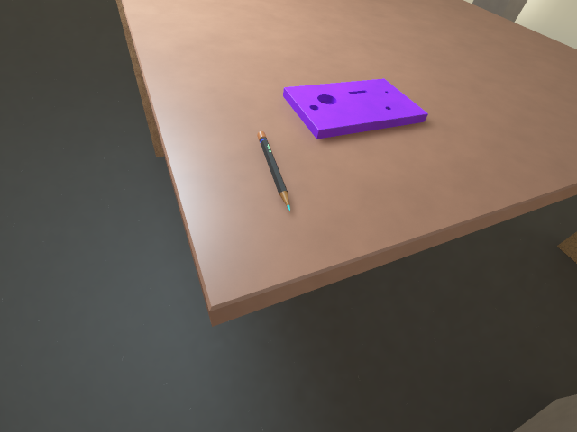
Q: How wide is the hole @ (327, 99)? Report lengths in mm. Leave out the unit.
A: 24
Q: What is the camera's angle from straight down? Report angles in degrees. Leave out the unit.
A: 42
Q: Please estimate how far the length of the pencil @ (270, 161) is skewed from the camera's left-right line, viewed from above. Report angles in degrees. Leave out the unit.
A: 74
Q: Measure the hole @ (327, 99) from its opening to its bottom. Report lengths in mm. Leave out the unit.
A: 9
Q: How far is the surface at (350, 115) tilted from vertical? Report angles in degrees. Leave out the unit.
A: 90
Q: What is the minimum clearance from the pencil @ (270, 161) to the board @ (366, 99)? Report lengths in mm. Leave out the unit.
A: 55
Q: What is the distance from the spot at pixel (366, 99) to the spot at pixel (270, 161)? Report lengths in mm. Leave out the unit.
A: 181
